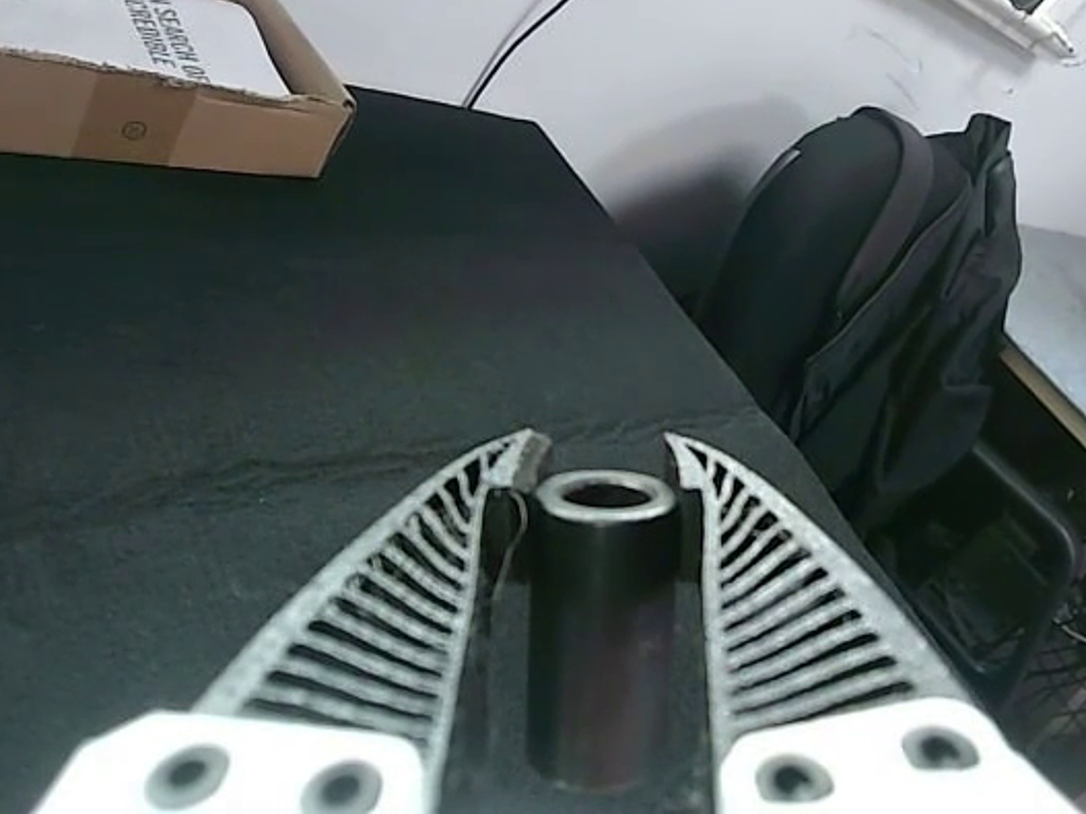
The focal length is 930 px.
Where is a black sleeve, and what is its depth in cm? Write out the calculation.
Location: (602, 608)
Opposite edges: (529, 627), (673, 635)
Size in pixels = √((673 - 529)² + (635 - 627)²) = 144 px
Real size ≈ 1.9 cm
Depth = focal length × real size / size in pixels = 930 × 1.9 / 144 = 12.3 cm
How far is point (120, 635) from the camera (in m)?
0.289
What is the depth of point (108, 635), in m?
0.287
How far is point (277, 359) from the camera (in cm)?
41.2
